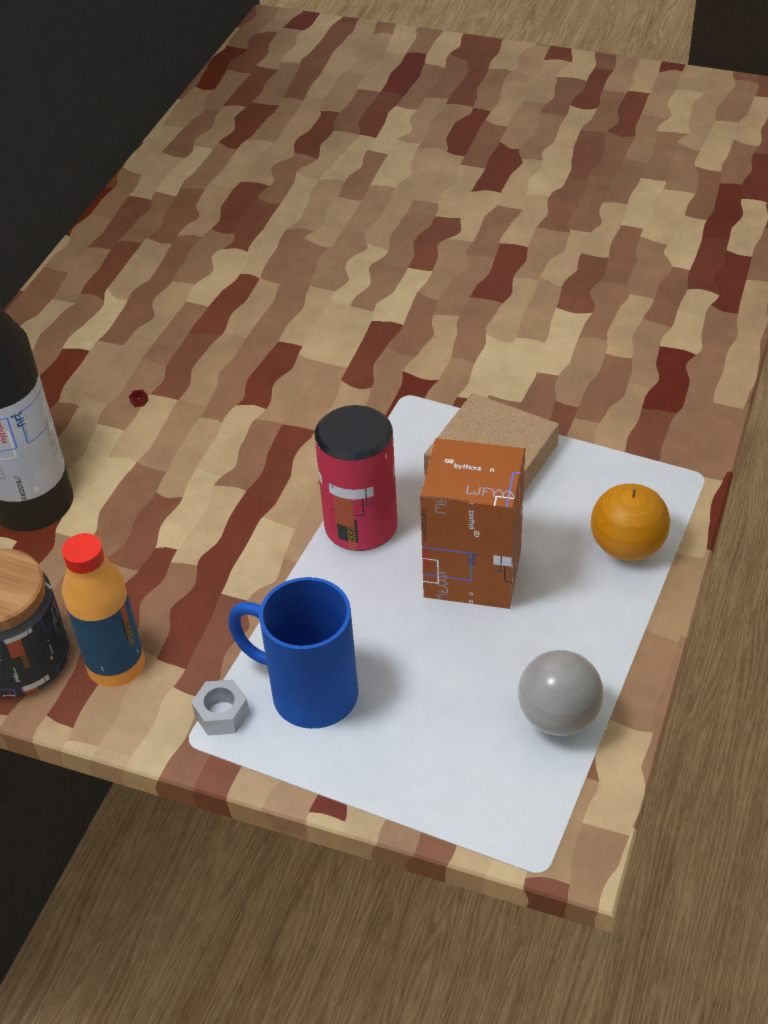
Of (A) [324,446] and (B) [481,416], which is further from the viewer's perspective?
(B) [481,416]

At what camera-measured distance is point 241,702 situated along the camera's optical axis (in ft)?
3.740

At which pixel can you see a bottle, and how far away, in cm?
(100, 613), 111.4 cm

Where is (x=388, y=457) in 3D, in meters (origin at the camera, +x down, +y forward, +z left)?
(-0.046, 1.203, -0.004)

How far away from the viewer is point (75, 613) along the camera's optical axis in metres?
1.117

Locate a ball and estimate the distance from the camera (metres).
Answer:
(560, 692), 1.085 metres

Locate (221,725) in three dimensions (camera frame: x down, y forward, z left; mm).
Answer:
(169, 1135, 129)

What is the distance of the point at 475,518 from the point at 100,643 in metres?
0.315

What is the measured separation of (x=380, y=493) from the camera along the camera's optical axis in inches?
48.10

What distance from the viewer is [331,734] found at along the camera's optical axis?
1.140 m

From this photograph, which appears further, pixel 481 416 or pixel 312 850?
pixel 312 850

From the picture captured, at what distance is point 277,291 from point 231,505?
0.312m

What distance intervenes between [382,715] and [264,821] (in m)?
0.126

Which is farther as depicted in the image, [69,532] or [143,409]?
[143,409]

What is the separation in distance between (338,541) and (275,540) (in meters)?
0.061

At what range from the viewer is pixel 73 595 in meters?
1.106

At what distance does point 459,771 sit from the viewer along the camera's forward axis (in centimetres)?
111.2

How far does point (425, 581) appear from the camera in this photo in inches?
47.80

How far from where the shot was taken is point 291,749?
1.132 m
